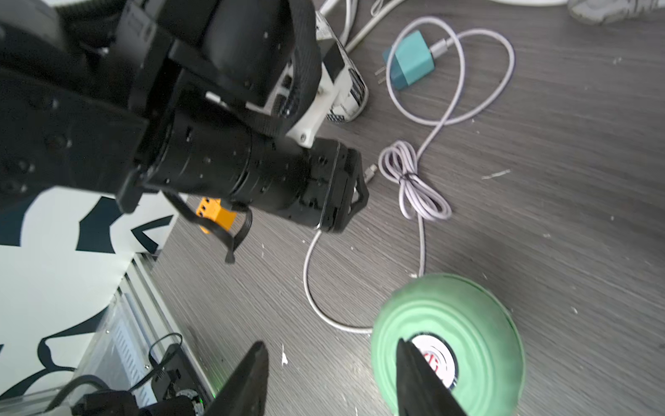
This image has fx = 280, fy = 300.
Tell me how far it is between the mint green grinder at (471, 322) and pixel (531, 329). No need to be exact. 5 inches
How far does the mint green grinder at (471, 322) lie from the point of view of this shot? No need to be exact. 6 inches
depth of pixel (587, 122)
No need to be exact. 9 inches
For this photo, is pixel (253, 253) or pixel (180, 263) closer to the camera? pixel (253, 253)
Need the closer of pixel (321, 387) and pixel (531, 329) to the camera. pixel (531, 329)
